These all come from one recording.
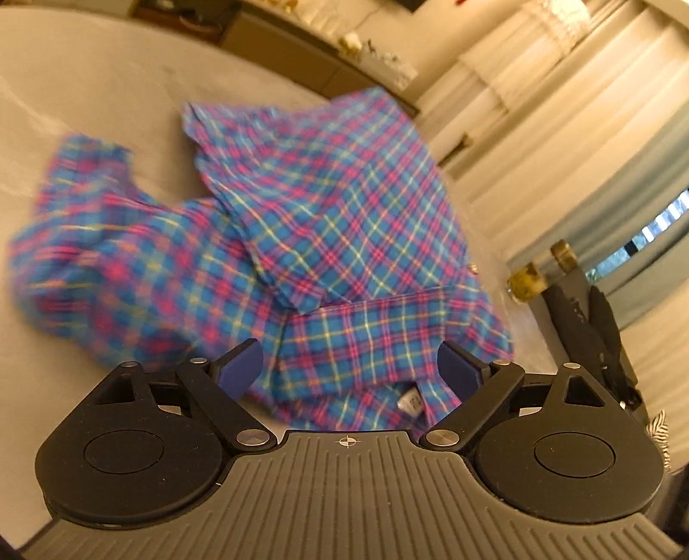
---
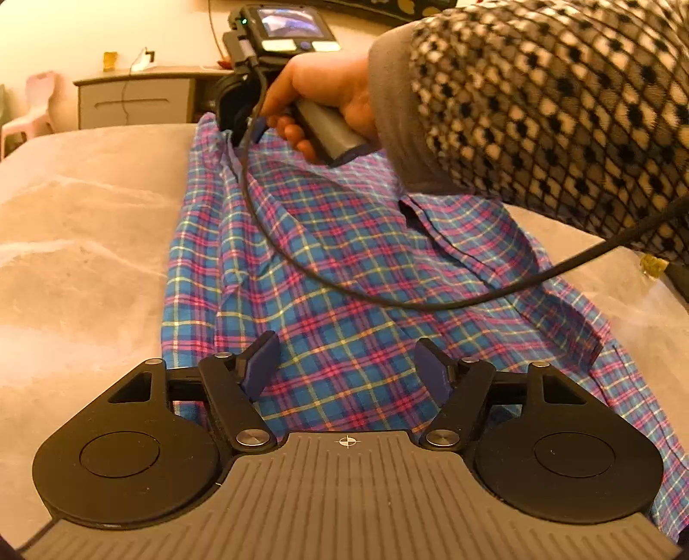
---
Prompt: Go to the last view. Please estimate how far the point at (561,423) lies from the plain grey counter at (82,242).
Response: 0.31 meters.

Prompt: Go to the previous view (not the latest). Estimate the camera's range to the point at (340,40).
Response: 1.54 meters.

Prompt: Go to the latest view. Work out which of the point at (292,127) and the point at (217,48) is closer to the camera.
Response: The point at (292,127).

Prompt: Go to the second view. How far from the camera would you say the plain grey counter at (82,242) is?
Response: 0.20 meters.

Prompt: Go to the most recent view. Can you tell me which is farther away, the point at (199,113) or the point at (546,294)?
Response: The point at (199,113).

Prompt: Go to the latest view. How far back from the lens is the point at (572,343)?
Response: 0.22 meters.

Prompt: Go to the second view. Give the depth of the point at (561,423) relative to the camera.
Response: 0.06 meters.

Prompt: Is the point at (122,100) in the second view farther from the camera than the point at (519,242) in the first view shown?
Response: No.

